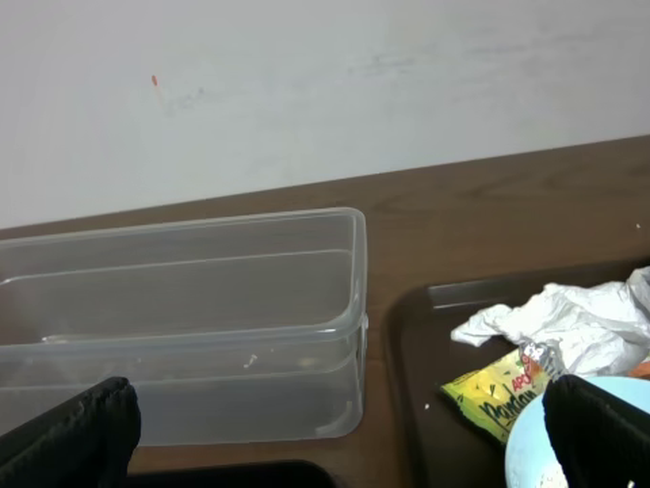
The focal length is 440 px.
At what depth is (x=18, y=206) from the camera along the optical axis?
63.7 cm

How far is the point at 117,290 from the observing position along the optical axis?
14.82 inches

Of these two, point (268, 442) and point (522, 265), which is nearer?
point (268, 442)

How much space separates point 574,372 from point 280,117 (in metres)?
0.447

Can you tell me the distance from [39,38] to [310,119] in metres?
0.334

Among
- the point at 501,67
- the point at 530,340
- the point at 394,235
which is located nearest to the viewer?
the point at 530,340

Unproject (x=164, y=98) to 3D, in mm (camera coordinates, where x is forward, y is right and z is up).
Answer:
(563, -203, 185)

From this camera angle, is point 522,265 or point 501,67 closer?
point 522,265

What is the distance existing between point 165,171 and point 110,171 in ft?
0.250

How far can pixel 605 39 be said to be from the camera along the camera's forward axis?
530 millimetres

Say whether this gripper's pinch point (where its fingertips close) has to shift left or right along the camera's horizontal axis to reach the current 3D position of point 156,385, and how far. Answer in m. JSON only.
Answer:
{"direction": "left", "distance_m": 0.096}

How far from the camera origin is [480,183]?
0.541 m

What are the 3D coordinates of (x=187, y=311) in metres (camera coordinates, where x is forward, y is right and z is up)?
(0.383, -0.118, -0.058)

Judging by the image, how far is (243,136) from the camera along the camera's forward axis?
587mm

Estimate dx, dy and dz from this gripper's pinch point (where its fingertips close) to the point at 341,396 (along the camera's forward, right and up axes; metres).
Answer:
(0.155, 0.008, -0.053)

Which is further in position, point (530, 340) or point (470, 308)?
point (470, 308)

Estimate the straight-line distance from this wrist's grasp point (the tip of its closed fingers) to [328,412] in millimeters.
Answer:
175

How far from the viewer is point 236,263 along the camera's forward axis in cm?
35.4

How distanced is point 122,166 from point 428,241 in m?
0.427

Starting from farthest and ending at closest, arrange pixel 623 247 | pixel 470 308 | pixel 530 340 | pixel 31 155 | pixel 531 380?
pixel 31 155
pixel 623 247
pixel 470 308
pixel 530 340
pixel 531 380

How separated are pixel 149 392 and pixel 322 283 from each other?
0.486 ft

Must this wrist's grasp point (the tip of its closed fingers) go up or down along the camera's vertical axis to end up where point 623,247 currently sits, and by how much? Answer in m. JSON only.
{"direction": "up", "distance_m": 0.031}

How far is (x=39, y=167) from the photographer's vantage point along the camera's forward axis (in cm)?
60.8

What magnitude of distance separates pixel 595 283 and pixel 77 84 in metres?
0.610

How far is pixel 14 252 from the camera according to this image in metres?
0.361

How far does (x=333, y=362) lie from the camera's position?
9.12 inches

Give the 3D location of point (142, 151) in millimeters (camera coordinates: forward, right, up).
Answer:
(598, -244, 125)
